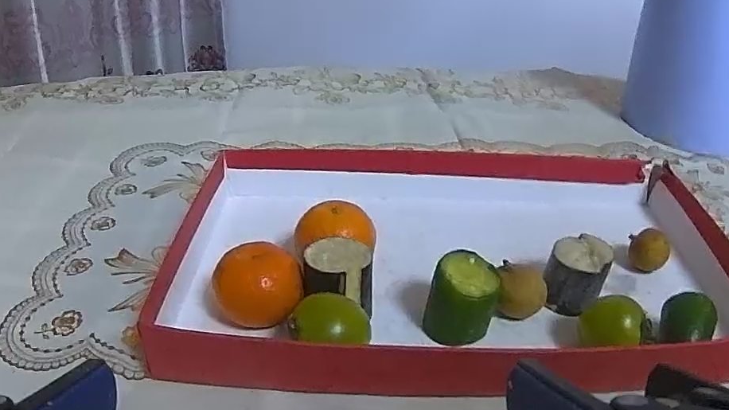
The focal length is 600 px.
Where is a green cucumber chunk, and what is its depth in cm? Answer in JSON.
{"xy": [461, 298], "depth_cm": 26.3}
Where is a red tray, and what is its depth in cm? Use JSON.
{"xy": [458, 369], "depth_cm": 23.4}
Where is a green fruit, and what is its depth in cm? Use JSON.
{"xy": [688, 318], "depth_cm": 24.6}
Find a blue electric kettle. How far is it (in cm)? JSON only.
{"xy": [704, 43], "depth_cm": 45.9}
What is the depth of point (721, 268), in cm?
29.0
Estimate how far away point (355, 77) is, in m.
0.659
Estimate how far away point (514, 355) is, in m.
0.225
